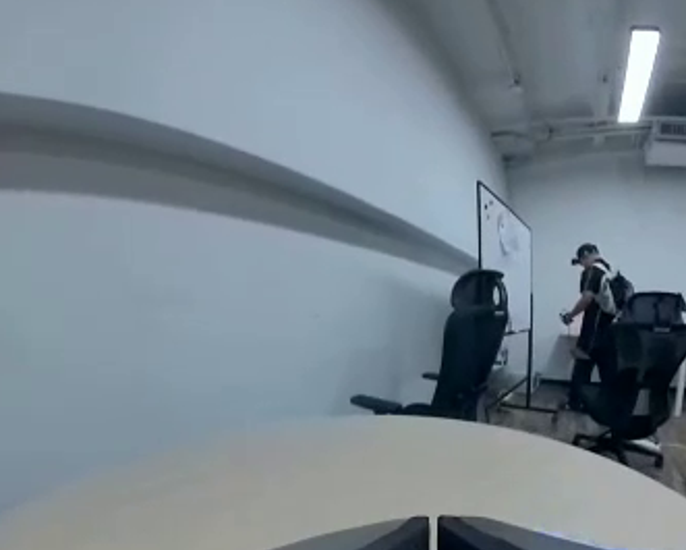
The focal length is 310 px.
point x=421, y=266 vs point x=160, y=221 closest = point x=160, y=221
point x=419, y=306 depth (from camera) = 207 cm
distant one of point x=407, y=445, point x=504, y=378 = point x=504, y=378
